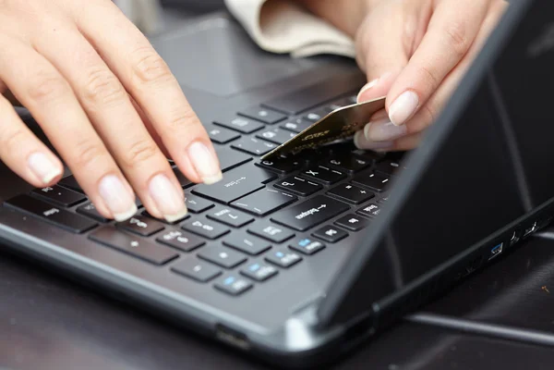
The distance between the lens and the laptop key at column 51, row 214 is 46.3 centimetres.
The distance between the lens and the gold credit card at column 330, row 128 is 48.5 centimetres.
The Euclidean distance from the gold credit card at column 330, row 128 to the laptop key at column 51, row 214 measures 12.4 centimetres.
